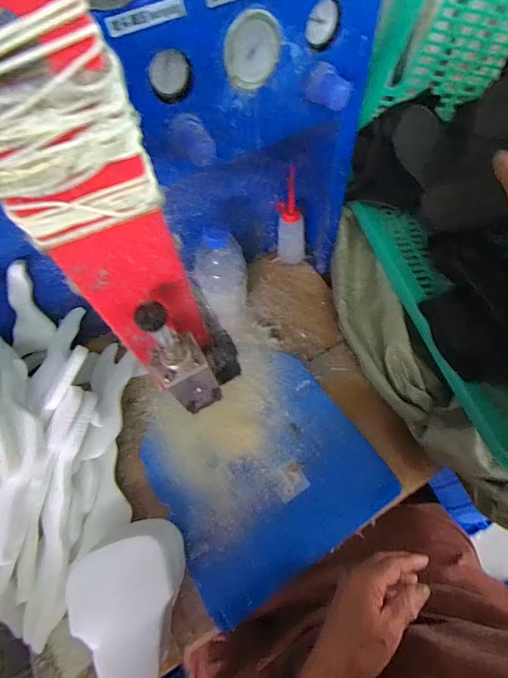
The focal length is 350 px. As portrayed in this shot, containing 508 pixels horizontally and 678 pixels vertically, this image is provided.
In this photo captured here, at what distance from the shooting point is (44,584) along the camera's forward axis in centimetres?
43.9

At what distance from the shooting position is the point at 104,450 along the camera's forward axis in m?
0.492

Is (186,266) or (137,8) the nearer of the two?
(137,8)

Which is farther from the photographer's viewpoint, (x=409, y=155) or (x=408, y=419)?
(x=409, y=155)

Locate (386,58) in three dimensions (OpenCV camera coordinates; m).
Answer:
(0.189, -0.401, 0.500)

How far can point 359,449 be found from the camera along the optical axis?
515 mm

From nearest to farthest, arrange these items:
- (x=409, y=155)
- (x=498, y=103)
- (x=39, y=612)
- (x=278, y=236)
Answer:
(x=39, y=612)
(x=498, y=103)
(x=409, y=155)
(x=278, y=236)

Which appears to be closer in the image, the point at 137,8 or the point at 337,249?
the point at 137,8

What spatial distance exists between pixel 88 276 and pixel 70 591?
372 mm

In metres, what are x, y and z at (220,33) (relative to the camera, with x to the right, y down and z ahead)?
(-0.029, -0.265, 0.302)

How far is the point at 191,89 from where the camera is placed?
1.085ft

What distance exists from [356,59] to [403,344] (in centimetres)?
35.9

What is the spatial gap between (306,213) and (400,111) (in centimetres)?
21.5

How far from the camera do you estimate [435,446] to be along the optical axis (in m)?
0.479

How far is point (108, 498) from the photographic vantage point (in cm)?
48.5

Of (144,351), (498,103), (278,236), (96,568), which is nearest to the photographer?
(144,351)

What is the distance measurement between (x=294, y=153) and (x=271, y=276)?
217 mm

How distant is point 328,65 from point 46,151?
0.363 m

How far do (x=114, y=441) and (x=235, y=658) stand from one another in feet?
1.151

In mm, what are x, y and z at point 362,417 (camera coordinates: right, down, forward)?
(170, 124, 550)

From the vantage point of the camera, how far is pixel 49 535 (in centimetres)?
44.8

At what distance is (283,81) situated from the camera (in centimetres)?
35.9

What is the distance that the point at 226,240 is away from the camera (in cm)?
53.9
